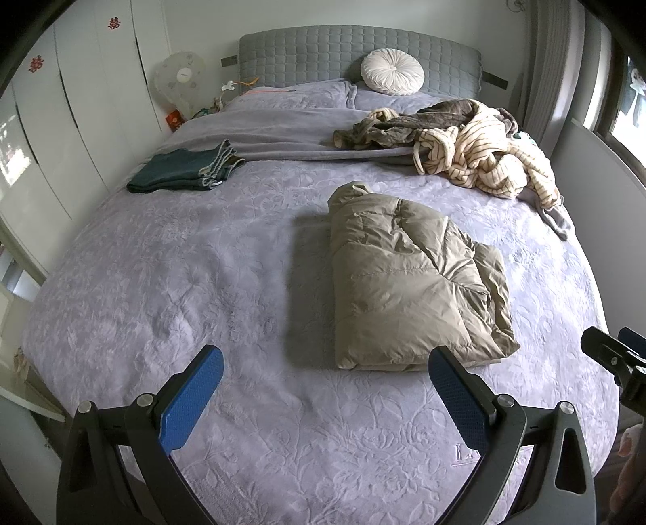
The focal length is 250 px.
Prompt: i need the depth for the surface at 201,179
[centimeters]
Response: 61

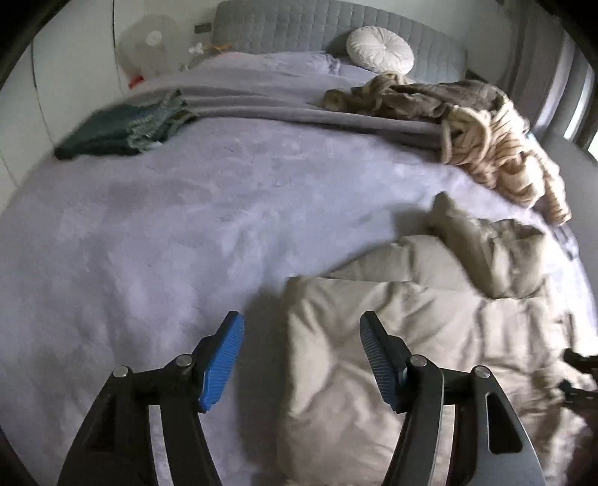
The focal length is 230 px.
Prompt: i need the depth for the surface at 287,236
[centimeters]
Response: 23

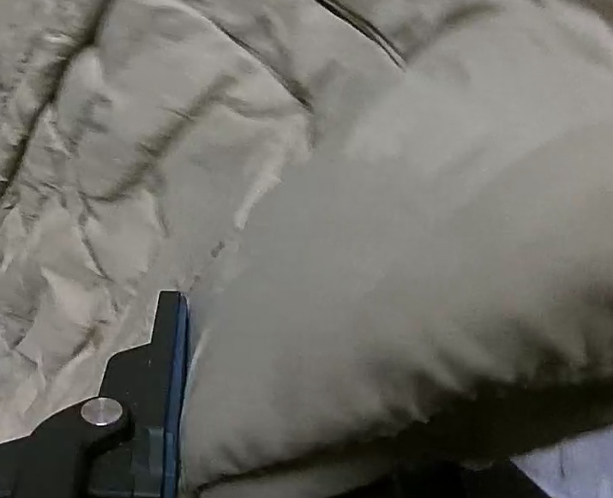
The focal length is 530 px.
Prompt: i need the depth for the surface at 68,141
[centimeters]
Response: 28

